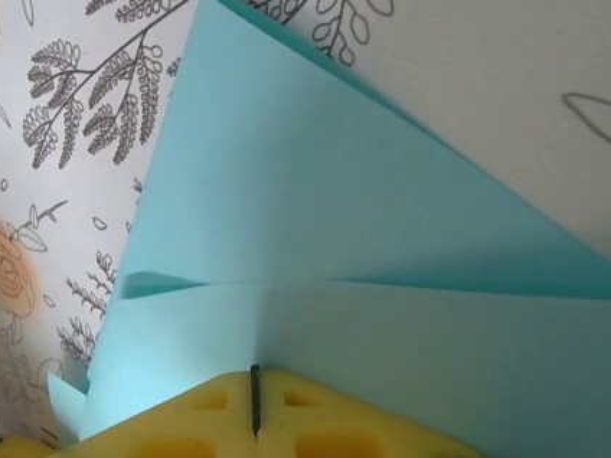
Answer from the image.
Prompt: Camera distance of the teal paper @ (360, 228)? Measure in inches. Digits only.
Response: 2.9

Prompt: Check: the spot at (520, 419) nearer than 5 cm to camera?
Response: nope

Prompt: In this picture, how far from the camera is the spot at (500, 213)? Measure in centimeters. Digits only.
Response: 6.3

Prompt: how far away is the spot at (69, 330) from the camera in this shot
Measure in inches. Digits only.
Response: 5.2

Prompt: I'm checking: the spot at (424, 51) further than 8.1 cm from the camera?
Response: nope

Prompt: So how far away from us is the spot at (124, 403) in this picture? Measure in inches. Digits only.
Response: 4.9

